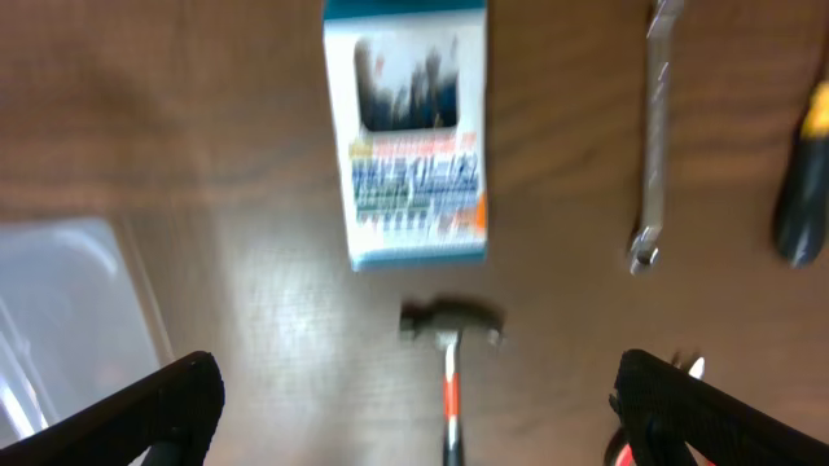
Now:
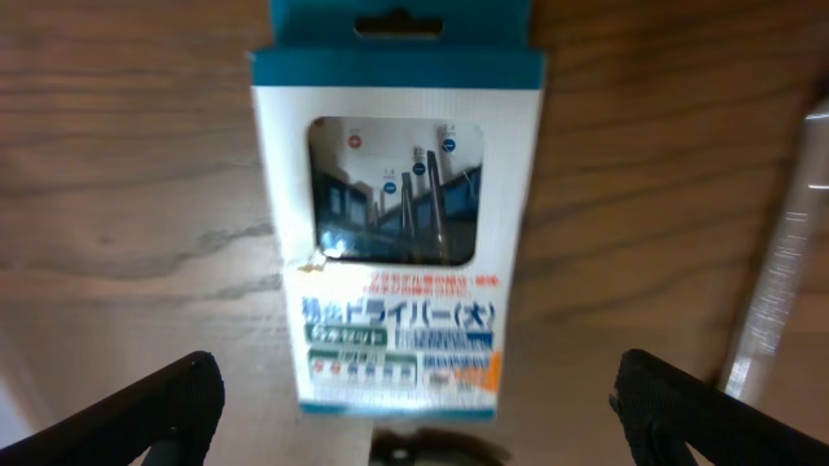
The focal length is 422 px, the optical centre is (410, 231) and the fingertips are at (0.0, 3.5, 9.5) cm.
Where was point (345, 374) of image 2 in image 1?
[381, 223]
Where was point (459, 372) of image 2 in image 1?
[458, 212]
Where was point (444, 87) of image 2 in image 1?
[432, 11]
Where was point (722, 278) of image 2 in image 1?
[624, 146]
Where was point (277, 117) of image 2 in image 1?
[336, 40]
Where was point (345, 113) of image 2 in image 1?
[376, 34]
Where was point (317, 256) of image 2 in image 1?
[362, 131]
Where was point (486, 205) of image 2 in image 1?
[462, 84]
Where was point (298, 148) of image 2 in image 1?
[350, 59]
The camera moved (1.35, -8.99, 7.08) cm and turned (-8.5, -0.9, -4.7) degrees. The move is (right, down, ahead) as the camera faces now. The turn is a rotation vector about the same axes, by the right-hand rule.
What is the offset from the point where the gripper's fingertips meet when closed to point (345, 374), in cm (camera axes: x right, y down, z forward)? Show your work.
In image 1: (381, 223)
Lens distortion: small
Without the rotation = (381, 223) rotated by (8.5, 0.9, 4.7) degrees = (391, 158)
Parallax in y = 158 − 374 = -216 px
Pixels from centre = 158 − 231 = -73 px
Depth = (focal length × move down − pixels from centre × move ahead) ÷ parallax = (422 × (-8.99) − (-73) × 7.08) ÷ (-216) = (-3793.78 − (-516.84)) ÷ (-216) = -3276.94 ÷ (-216) = 15.2 cm
Right of the camera = (x − centre x) × depth ÷ focal length = (345 − 410) × 15.2 ÷ 422 = -2.3 cm
Down from the camera = (y − centre y) × depth ÷ focal length = (374 − 231) × 15.2 ÷ 422 = 5.2 cm
Offset = (right, down, depth) − fingertips = (-2.3, 5.2, 15.2) − (0.0, 3.5, 9.5) = (-2.3, 1.7, 5.7) cm
Would closing now pinch that exact spot? no
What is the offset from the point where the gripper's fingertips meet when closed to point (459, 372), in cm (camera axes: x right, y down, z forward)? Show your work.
In image 1: (458, 212)
Lens distortion: small
Without the rotation = (458, 212) rotated by (8.5, 0.9, 4.7) degrees = (470, 153)
Parallax in y = 153 − 372 = -219 px
Pixels from centre = 153 − 231 = -78 px
Depth = (focal length × move down − pixels from centre × move ahead) ÷ parallax = (422 × (-8.99) − (-78) × 7.08) ÷ (-219) = (-3793.78 − (-552.24)) ÷ (-219) = -3241.54 ÷ (-219) = 14.8 cm
Right of the camera = (x − centre x) × depth ÷ focal length = (459 − 410) × 14.8 ÷ 422 = 1.7 cm
Down from the camera = (y − centre y) × depth ÷ focal length = (372 − 231) × 14.8 ÷ 422 = 4.9 cm
Offset = (right, down, depth) − fingertips = (1.7, 4.9, 14.8) − (0.0, 3.5, 9.5) = (1.7, 1.4, 5.3) cm
Would closing now pinch that exact spot? no
